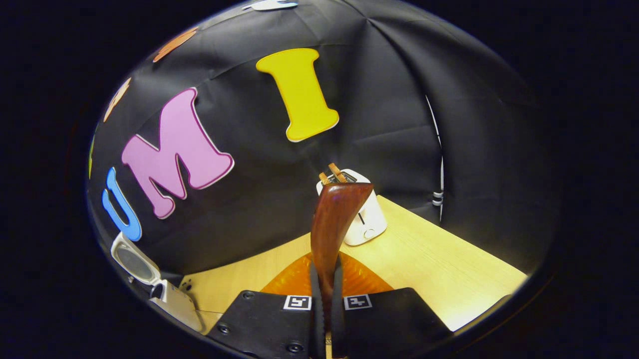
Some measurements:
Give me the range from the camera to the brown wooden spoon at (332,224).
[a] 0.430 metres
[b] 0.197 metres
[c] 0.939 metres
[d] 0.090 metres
d
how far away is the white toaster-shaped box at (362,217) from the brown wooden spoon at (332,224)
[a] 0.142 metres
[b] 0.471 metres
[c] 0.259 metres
c
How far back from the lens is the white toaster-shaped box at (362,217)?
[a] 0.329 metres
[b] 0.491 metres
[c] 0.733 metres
a
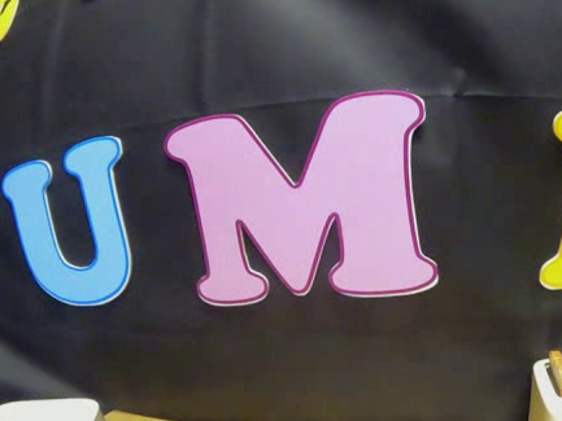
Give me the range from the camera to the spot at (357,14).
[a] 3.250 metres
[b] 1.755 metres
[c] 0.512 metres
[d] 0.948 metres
c
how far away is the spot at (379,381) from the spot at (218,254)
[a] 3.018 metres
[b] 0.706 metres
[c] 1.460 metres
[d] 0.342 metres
d
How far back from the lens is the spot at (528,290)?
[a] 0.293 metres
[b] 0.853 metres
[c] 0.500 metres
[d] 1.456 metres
c
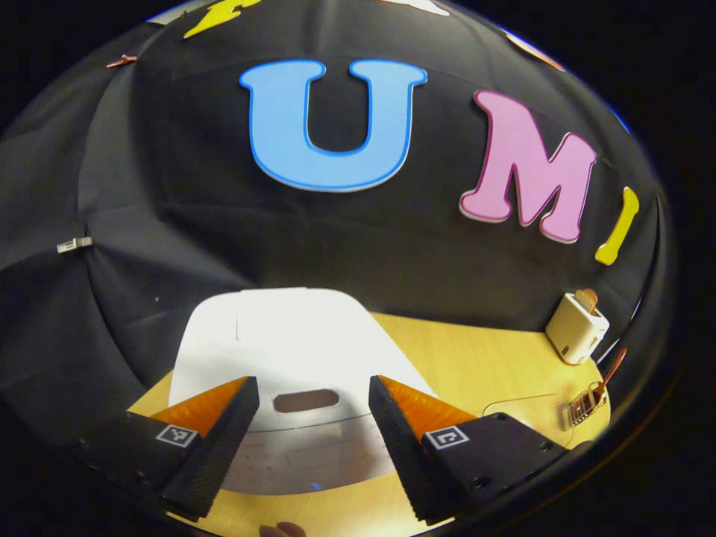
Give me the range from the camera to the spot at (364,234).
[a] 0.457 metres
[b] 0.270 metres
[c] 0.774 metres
a
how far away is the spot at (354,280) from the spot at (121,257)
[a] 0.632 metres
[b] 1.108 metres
a
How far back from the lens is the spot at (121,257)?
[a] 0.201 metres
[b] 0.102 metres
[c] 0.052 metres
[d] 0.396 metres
d
